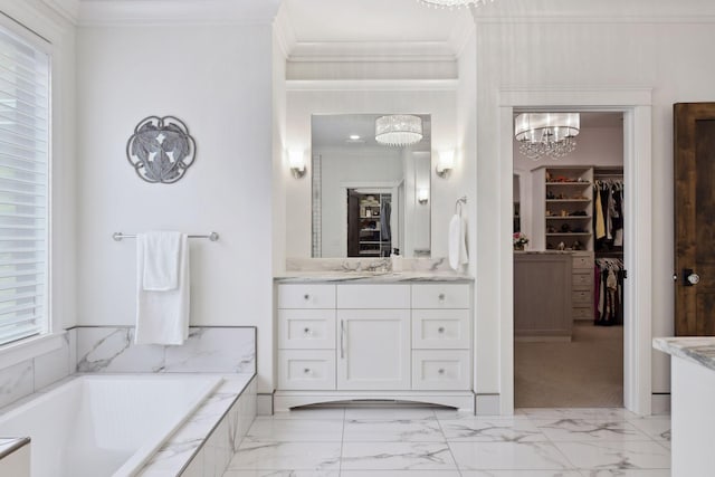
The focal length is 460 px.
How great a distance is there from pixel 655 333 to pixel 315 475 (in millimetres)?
2305

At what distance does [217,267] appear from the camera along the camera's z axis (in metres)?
2.95

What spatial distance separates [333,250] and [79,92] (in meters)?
1.99

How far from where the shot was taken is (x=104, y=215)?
2.93 meters

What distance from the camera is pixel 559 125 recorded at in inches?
173

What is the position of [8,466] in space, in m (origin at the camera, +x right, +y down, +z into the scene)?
(-0.79, 0.52, 1.05)

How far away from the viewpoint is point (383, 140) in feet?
12.0

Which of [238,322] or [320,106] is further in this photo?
[320,106]

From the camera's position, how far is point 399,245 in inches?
144

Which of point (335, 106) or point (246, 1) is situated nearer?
point (246, 1)

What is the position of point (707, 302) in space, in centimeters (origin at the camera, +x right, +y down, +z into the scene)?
(218, 40, 289)

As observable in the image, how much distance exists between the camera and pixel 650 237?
9.73ft

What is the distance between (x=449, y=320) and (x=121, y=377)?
6.67 feet

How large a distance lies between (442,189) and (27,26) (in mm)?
2790

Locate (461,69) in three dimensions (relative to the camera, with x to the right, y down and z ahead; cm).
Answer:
(76, -122, 336)

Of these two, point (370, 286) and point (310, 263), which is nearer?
point (370, 286)

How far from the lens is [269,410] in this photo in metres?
2.98

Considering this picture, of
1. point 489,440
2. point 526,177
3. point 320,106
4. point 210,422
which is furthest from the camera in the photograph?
point 526,177

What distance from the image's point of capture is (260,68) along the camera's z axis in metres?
2.95

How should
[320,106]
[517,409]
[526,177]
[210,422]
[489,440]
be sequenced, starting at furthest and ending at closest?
[526,177], [320,106], [517,409], [489,440], [210,422]

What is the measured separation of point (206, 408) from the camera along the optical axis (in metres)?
2.29

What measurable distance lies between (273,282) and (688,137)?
276 cm

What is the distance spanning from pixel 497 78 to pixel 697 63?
1292 millimetres
